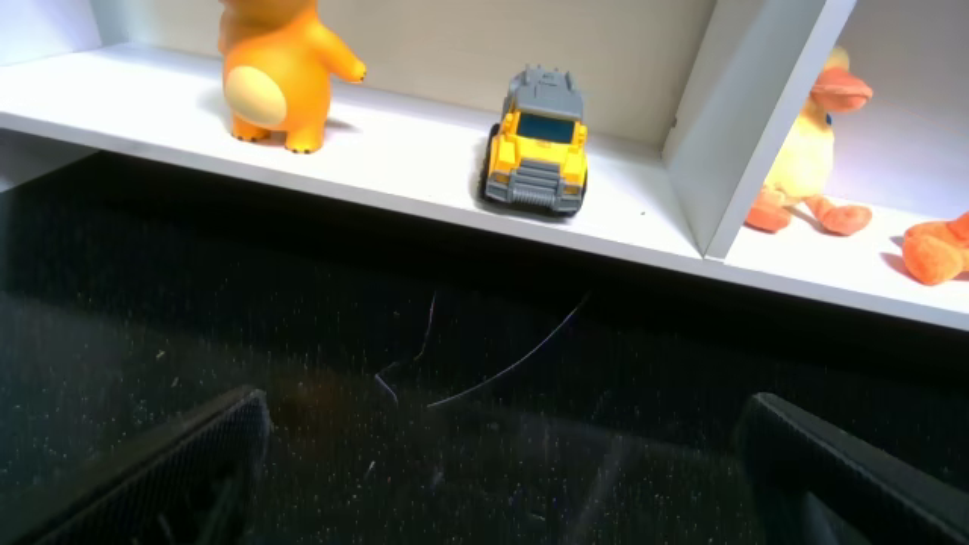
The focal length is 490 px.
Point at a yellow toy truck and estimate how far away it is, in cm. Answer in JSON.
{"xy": [539, 140], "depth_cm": 28.3}
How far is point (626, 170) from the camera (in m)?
0.382
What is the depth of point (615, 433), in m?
0.285
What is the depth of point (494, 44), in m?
0.419
